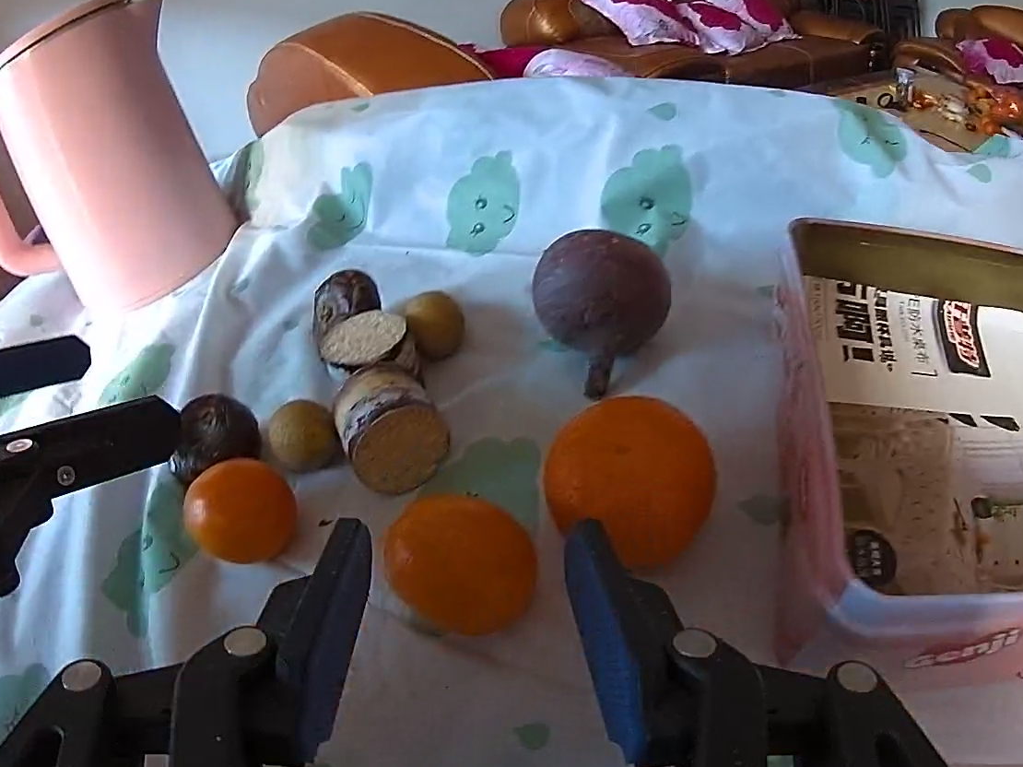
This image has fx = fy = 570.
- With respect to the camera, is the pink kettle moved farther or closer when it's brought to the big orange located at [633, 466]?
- Closer
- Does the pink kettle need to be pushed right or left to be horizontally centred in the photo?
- Right
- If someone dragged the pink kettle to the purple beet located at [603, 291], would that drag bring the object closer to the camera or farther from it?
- Closer
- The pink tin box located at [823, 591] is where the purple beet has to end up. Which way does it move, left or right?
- Right
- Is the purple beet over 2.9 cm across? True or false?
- True
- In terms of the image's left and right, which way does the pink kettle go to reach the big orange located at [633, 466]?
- Right
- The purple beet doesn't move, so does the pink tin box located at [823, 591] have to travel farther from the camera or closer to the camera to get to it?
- Farther
